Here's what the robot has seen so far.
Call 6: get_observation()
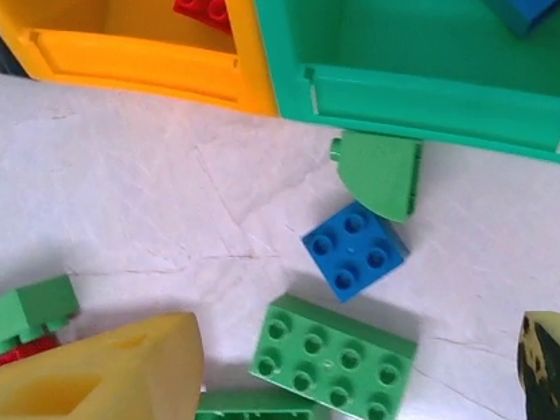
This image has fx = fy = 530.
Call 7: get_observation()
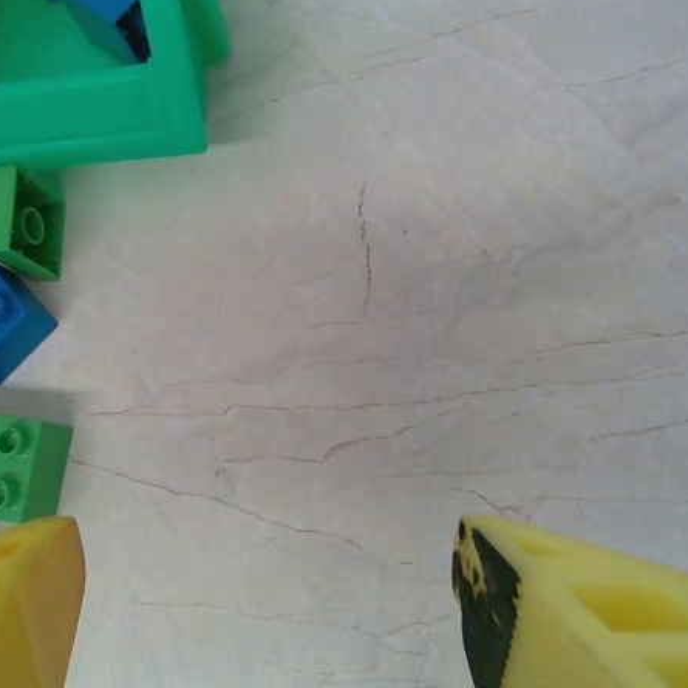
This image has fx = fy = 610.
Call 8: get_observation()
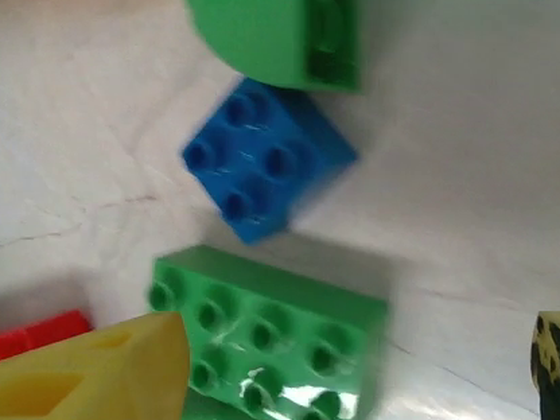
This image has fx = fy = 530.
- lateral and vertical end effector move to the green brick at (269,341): Left 21mm, down 28mm.
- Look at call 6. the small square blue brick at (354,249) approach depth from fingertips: 104mm.
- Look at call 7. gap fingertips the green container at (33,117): 163mm.
